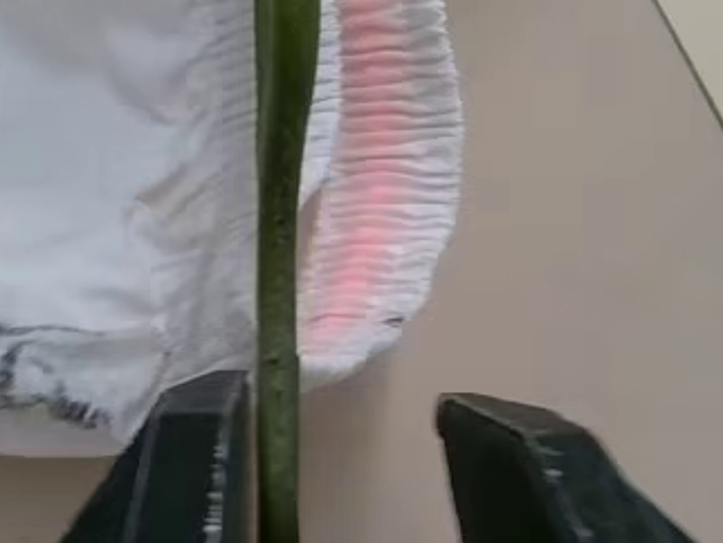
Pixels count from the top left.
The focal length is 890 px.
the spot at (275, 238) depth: 0.098m
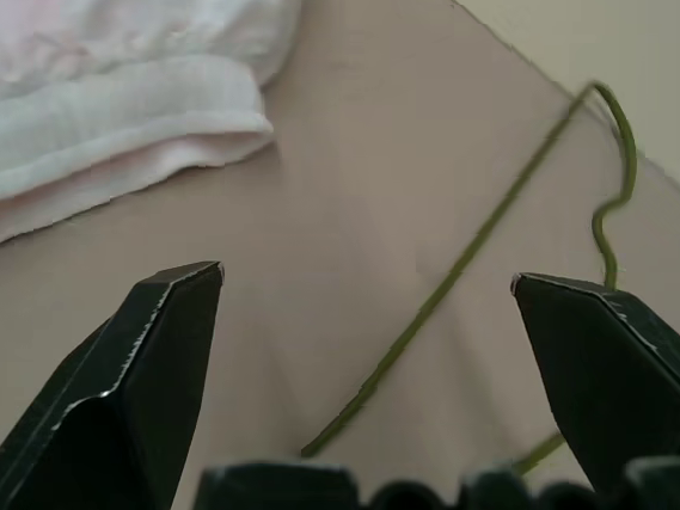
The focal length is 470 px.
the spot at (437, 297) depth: 0.187m
